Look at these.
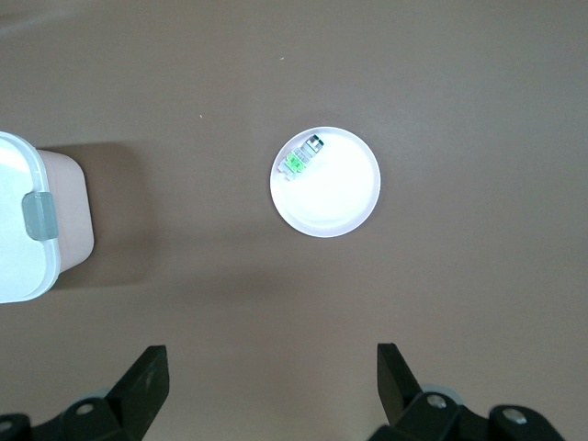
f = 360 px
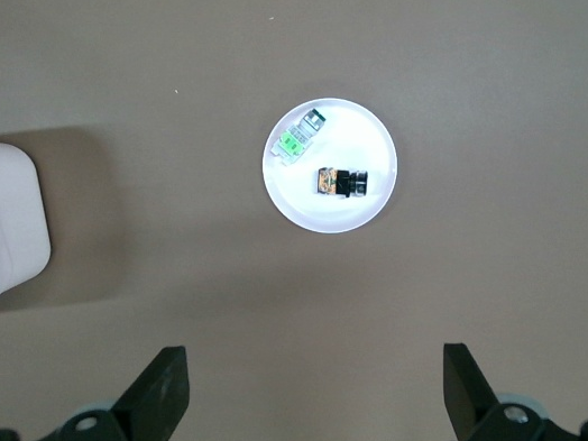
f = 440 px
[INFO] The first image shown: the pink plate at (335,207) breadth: 186 millimeters
